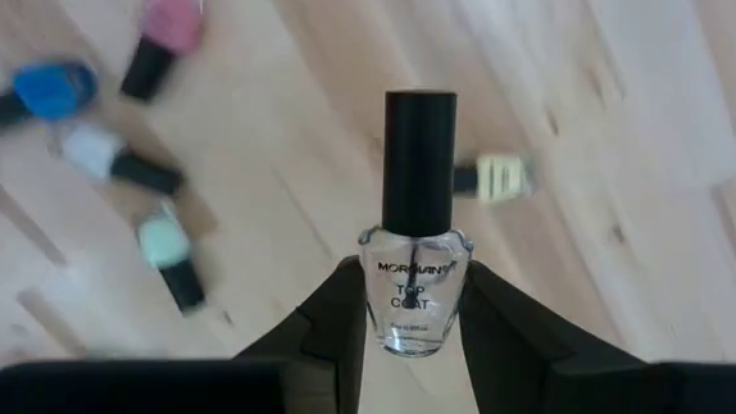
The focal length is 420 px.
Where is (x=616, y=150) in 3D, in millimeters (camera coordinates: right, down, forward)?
(134, -30, 221)

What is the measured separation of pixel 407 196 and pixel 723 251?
0.248 meters

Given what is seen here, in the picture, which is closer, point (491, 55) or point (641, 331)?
point (491, 55)

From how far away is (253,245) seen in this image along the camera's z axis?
23.6 centimetres

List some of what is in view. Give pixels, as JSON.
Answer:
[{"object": "clear top-coat bottle", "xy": [417, 249]}]

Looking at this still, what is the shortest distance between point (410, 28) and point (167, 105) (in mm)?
129

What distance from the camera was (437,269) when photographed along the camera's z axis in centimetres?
9.9

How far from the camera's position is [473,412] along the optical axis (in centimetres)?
27.5

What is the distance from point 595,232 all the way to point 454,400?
13.9 cm

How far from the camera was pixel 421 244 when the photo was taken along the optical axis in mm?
97

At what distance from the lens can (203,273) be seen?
0.792ft

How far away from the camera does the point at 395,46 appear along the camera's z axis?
205 mm

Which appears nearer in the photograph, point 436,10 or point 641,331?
point 436,10

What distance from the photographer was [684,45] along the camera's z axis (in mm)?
204

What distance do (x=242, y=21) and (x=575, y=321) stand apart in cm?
25.3

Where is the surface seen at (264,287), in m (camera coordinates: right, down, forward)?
(-0.061, 0.047, 0.244)

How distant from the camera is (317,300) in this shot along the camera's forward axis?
0.263 feet
